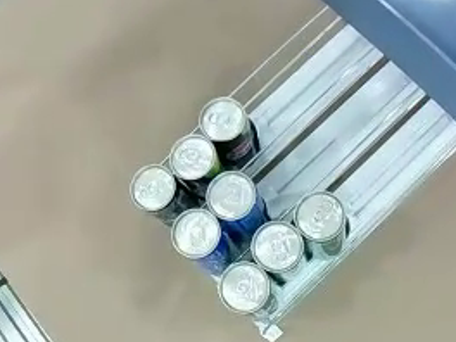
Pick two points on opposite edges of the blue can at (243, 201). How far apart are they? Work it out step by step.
Real span ≈ 4.7 cm
Edge pixels: (219, 219), (257, 191)
Span in pixels = √((257 - 219)² + (219 - 191)²) = 47 px
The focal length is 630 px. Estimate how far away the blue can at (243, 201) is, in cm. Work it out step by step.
Depth = focal length · real span / span in pixels = 630 · 4.7 / 47 = 63.0 cm
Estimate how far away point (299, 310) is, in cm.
74.4
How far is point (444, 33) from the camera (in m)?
0.539
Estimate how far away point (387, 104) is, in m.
0.768
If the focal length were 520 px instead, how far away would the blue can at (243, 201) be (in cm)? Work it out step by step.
Depth = focal length · real span / span in pixels = 520 · 4.7 / 47 = 52.0 cm
